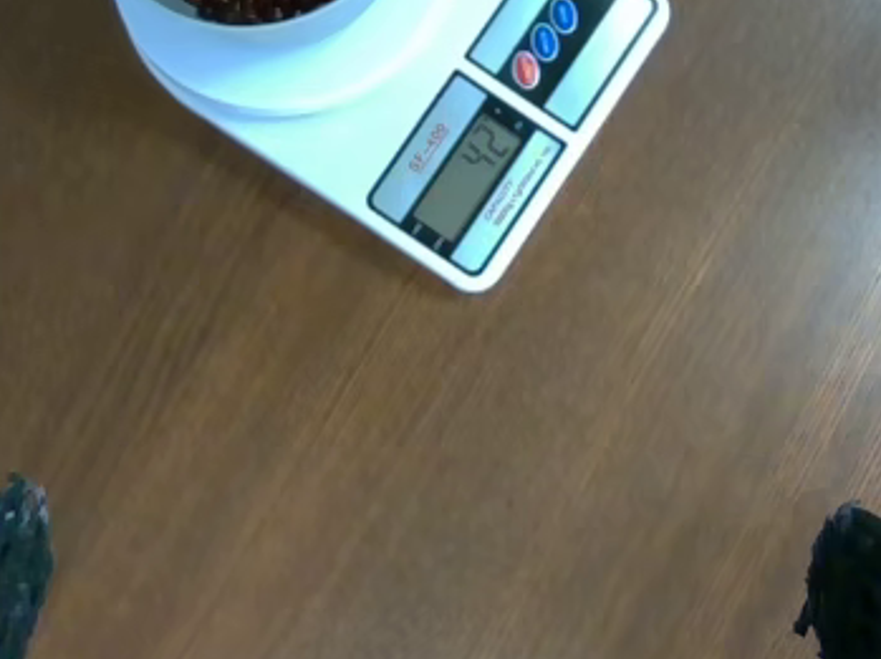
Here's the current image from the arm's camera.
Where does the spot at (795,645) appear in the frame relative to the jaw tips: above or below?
below

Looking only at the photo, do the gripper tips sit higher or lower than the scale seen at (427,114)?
lower

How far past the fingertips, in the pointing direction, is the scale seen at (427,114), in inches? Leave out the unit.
10.2

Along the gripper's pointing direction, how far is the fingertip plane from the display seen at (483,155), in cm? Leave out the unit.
25.1

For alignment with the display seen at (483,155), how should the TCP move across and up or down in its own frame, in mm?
right 17, down 39

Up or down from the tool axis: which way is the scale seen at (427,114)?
down

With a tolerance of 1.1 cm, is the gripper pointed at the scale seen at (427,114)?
no

